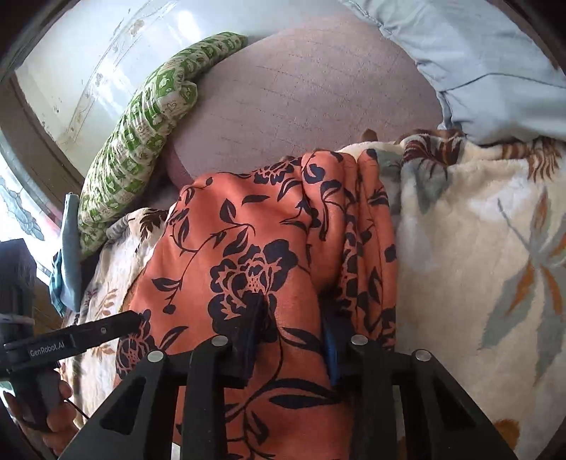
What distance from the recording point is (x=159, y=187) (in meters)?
0.442

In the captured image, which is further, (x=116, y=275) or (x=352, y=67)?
(x=116, y=275)

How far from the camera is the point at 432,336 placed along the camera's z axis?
0.349 ft

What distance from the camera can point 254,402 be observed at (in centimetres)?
7.5

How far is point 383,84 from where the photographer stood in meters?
0.211

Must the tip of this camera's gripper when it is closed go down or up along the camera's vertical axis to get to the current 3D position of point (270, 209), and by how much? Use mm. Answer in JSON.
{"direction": "up", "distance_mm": 60}

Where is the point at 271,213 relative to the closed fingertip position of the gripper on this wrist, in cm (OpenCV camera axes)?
(-1.2, -5.7, 2.2)

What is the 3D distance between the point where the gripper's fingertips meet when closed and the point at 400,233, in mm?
92

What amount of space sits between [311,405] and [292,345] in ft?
0.095

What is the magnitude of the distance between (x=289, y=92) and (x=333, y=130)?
3.33 inches

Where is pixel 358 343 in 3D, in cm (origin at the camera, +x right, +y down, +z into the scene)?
(2.8, 4.0, 7.6)

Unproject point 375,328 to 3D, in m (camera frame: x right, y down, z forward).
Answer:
(0.048, 0.047, 0.105)

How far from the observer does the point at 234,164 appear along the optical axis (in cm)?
34.6

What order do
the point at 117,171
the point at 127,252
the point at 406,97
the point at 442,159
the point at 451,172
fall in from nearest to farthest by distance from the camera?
1. the point at 451,172
2. the point at 442,159
3. the point at 406,97
4. the point at 117,171
5. the point at 127,252

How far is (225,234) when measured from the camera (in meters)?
0.163

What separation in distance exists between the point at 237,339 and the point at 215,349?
1.1 cm

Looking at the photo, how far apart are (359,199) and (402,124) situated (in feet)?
0.624

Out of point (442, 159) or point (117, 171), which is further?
point (117, 171)

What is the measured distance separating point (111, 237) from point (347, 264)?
573 mm

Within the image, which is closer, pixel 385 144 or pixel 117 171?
pixel 385 144

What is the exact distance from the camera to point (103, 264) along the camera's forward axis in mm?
397

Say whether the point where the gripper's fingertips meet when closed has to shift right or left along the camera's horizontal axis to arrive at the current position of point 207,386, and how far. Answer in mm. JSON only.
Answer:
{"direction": "left", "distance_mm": 26}

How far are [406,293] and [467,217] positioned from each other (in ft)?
0.288

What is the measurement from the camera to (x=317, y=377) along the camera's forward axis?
78 millimetres

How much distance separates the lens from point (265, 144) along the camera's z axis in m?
0.310

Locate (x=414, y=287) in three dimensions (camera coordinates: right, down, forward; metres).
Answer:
(0.086, 0.030, 0.127)

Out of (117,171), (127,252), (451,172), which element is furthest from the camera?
(127,252)
